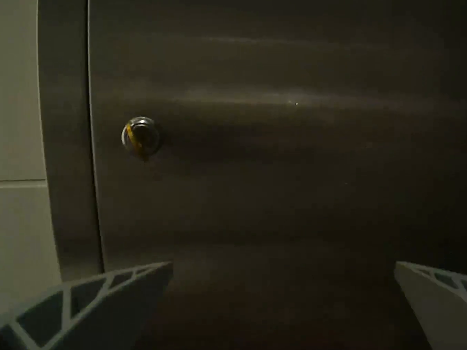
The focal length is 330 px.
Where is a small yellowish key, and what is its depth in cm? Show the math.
Location: (131, 134)
Edge pixels: (126, 124), (144, 160)
Size in the image = √((144 − 126)² + (160 − 124)²) = 40 px
Physical size ≈ 2.2 cm
Distance = focal length × physical size ÷ size in the image = 330 × 2.2 ÷ 40 = 18.2 cm
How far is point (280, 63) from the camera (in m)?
0.19
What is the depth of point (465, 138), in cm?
25.5
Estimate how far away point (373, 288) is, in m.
0.26
